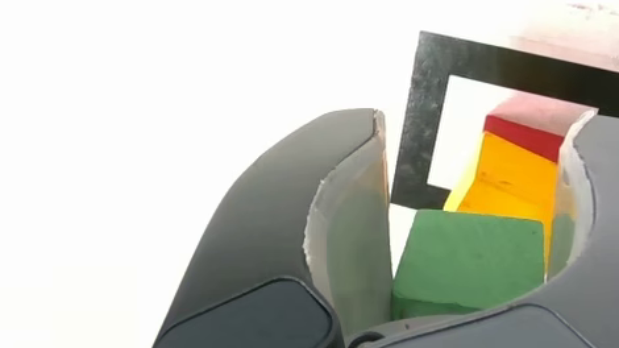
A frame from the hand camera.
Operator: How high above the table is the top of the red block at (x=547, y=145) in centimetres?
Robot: The top of the red block at (x=547, y=145) is 1.7 centimeters above the table.
